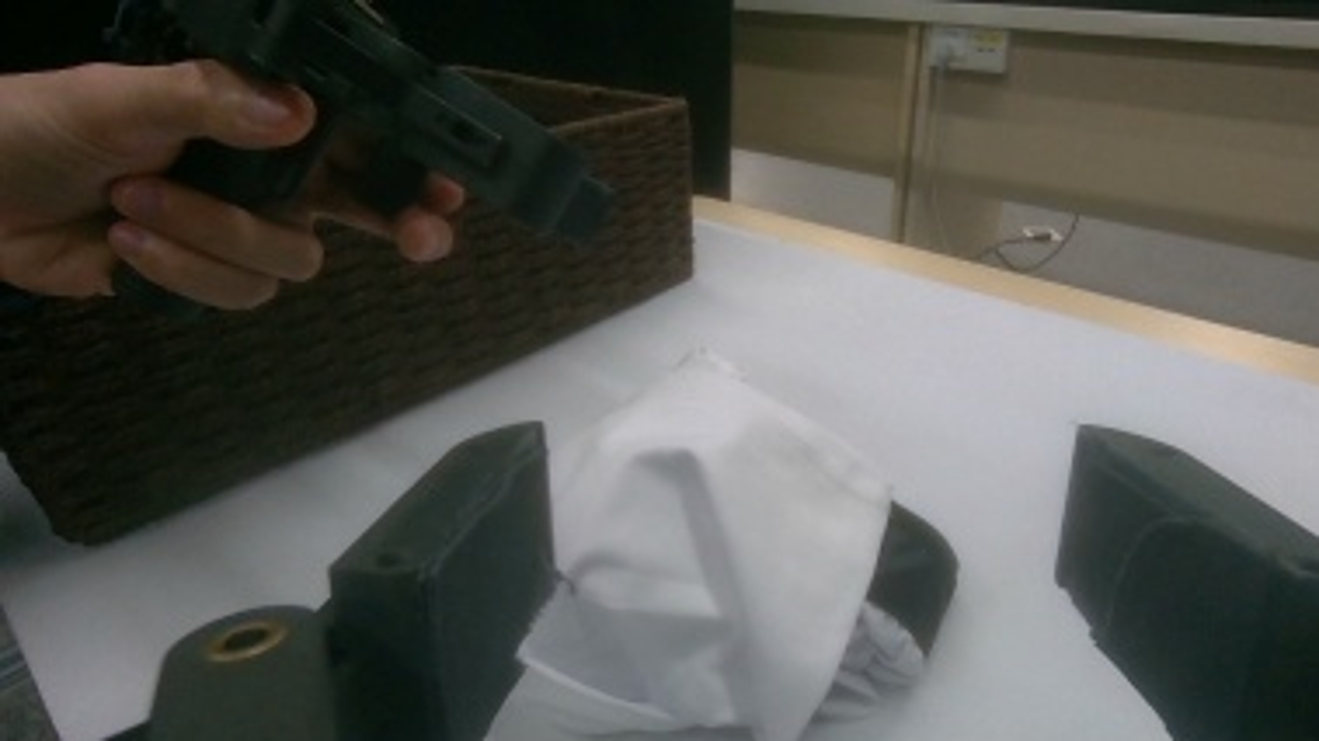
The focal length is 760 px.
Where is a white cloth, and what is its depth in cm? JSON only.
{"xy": [718, 506], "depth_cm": 21.1}
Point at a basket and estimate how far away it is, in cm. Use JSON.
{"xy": [161, 408], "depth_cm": 32.3}
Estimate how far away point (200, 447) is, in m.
0.34
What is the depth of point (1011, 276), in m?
0.60
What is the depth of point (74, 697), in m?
0.26
